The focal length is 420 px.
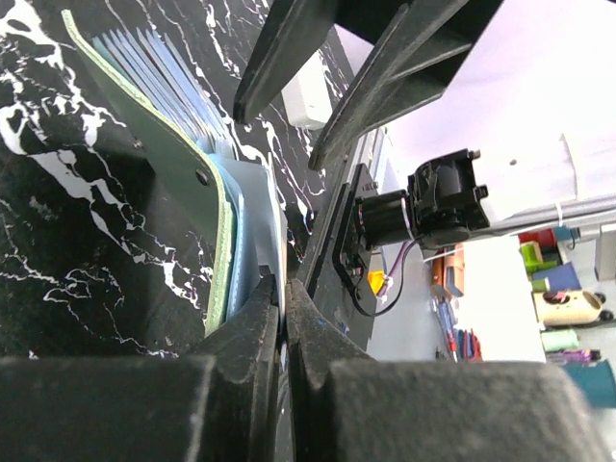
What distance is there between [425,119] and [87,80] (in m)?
0.617

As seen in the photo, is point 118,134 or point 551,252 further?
point 551,252

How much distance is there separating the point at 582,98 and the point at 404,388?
2.500 feet

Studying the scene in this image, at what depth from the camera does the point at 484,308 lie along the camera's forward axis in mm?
2703

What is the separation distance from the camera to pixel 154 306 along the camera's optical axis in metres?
0.213

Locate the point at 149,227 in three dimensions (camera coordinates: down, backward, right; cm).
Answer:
(-0.2, -22.1, -8.6)

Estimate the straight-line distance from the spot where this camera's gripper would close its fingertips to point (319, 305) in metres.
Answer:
0.247

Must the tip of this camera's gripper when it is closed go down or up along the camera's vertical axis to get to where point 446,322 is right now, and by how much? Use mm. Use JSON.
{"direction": "down", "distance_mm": 169}

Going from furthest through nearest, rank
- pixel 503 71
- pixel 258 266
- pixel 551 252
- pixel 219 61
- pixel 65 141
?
pixel 551 252 → pixel 503 71 → pixel 219 61 → pixel 65 141 → pixel 258 266

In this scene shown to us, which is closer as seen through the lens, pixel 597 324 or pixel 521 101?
pixel 521 101

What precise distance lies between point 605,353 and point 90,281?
3075mm

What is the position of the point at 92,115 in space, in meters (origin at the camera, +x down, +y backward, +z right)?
(-0.058, -0.202, -0.107)

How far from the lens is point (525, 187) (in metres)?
0.413

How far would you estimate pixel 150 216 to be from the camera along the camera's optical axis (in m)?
0.223

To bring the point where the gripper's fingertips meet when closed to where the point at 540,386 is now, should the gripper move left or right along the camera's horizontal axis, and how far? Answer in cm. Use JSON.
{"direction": "right", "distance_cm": 2.8}

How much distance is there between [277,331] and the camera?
9.8cm

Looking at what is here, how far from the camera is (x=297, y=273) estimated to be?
36.1 cm

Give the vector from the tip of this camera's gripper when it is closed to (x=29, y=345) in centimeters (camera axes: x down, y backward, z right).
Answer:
(2.5, -0.5, -9.8)

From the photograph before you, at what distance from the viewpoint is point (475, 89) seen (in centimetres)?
66.9

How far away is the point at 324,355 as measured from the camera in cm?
7.7

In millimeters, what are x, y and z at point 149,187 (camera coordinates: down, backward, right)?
(-24, -227, -88)

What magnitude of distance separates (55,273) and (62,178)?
1.69 inches

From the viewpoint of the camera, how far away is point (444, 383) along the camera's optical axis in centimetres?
3.3

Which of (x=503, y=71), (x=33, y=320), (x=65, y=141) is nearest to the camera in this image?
(x=33, y=320)

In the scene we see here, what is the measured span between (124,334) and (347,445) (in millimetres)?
190

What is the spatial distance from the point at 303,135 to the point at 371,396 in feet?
1.359

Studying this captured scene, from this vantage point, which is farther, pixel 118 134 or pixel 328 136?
pixel 118 134
